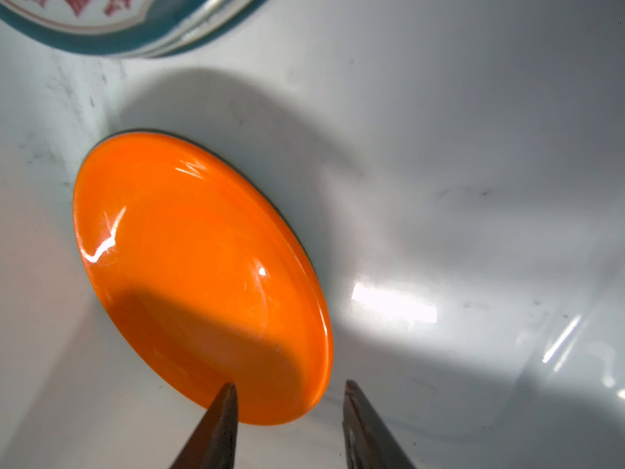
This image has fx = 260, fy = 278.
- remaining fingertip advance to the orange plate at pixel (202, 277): 5 cm
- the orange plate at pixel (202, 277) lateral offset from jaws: 4 cm left
